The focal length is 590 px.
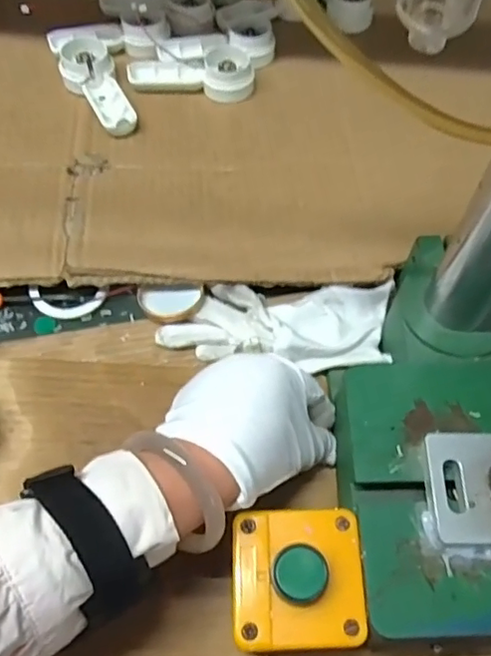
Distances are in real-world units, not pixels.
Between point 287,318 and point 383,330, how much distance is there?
0.071m

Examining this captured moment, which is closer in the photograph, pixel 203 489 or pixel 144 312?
pixel 203 489

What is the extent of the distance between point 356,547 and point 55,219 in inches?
13.09

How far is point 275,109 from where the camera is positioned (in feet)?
1.793

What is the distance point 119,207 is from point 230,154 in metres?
0.111

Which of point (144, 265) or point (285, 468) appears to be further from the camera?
point (144, 265)

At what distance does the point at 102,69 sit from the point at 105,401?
0.318 metres

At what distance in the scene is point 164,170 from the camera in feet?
1.642

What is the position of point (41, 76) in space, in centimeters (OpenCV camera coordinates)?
(-18.6, -22.9, 55.9)

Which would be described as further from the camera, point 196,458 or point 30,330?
point 30,330

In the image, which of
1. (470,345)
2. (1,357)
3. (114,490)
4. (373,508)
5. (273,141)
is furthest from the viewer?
(273,141)

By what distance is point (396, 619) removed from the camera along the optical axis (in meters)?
0.289

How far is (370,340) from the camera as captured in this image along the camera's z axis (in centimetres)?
42.0

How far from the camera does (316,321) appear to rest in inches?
16.96

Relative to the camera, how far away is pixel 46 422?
39.7 centimetres

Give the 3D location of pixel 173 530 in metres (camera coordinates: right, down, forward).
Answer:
(-0.033, 0.094, 0.270)

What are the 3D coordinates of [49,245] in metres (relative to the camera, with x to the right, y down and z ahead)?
(-0.148, -0.062, 0.457)

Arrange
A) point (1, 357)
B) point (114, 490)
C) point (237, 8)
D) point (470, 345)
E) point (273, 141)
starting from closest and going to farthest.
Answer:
point (114, 490), point (470, 345), point (1, 357), point (273, 141), point (237, 8)

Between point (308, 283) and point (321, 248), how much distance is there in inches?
1.28

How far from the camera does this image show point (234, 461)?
29.7cm

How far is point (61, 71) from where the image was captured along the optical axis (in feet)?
1.783

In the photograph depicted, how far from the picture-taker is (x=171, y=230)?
462 millimetres

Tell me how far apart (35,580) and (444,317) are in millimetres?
274
